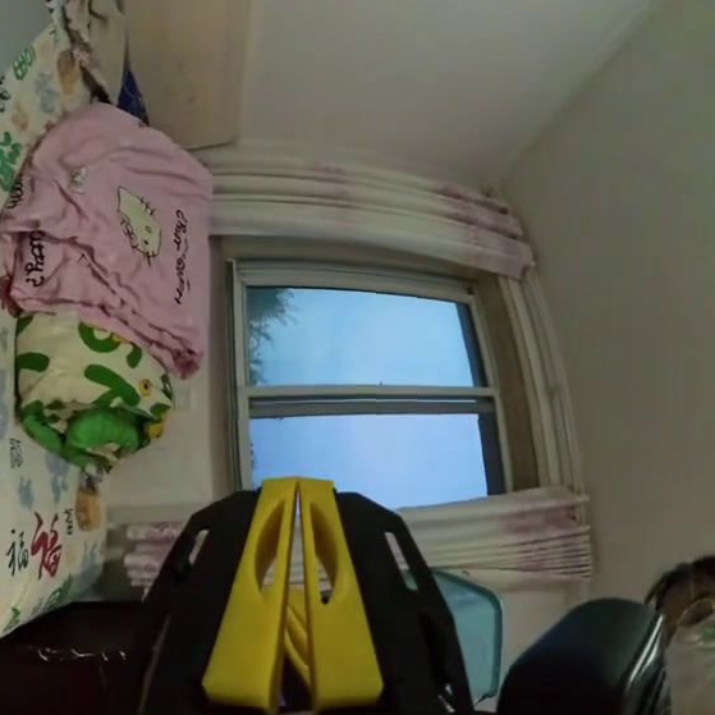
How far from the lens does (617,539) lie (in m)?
1.78

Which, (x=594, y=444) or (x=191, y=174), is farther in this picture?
(x=594, y=444)

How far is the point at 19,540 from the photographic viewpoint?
0.57 m

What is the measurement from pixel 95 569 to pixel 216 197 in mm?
1979

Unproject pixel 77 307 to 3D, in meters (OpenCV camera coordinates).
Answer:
(-0.794, -0.207, 0.864)

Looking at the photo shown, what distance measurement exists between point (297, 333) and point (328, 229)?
26.09 inches

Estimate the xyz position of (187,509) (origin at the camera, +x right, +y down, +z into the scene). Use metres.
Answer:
(-0.753, 0.643, 1.356)

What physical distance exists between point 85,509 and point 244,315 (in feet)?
4.84

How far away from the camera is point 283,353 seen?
2209 millimetres

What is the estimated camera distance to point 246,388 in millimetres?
1976

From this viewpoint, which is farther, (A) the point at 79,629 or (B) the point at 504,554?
(B) the point at 504,554

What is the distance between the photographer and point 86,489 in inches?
42.44

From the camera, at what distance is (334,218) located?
2.15m

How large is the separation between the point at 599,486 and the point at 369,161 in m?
2.70

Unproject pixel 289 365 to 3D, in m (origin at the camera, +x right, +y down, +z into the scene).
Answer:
(-0.410, 0.040, 2.193)

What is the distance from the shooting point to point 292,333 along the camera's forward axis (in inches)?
89.73

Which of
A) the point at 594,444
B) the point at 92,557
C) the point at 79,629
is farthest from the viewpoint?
the point at 594,444

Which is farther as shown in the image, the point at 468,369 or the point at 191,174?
the point at 468,369

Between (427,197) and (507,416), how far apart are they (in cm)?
167.0

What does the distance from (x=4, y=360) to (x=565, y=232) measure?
3.25 metres

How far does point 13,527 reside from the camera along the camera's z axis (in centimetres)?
55.7

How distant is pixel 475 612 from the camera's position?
39.89 inches

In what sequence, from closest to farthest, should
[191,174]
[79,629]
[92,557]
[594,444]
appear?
1. [79,629]
2. [92,557]
3. [191,174]
4. [594,444]
